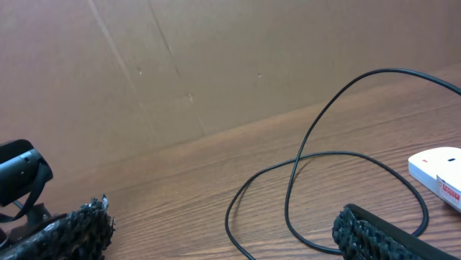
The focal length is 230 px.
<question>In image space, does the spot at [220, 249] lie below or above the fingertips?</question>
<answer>below</answer>
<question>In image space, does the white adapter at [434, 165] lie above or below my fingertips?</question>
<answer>above</answer>
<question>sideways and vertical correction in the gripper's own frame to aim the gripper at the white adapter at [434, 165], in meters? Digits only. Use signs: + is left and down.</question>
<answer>[-0.248, 0.084]</answer>
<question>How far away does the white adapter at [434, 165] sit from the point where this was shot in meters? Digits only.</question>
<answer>0.279</answer>
